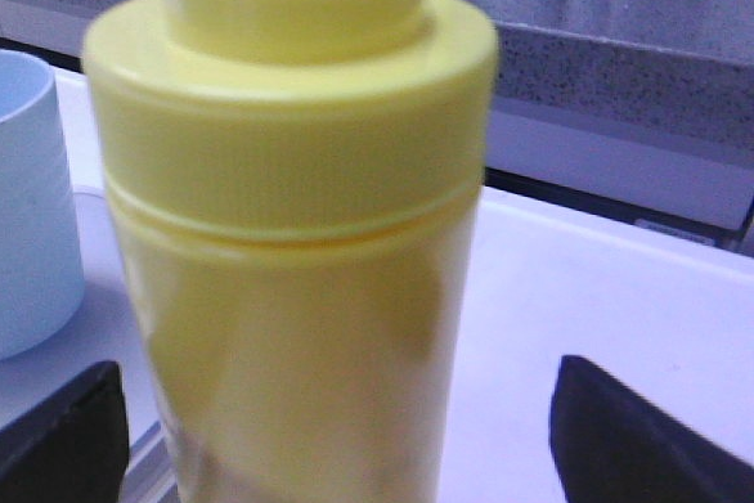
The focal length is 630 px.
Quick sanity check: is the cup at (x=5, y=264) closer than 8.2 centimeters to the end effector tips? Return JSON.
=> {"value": false}
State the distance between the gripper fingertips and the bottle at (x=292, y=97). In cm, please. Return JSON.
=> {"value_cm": 6.3}
